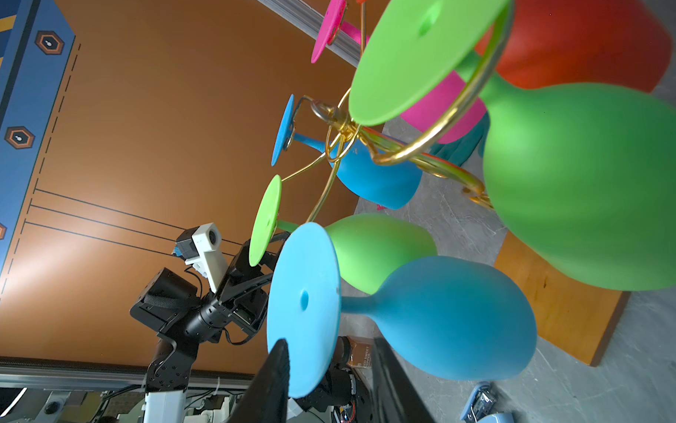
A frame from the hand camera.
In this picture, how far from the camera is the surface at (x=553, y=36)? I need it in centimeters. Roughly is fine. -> 14
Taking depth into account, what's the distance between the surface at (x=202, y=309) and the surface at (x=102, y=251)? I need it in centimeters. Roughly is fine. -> 44
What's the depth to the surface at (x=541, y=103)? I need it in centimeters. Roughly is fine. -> 10
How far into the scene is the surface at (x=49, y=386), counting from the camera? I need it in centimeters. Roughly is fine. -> 57
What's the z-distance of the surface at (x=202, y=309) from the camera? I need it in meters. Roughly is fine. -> 0.37
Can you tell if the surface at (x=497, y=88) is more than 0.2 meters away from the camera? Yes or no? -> No.
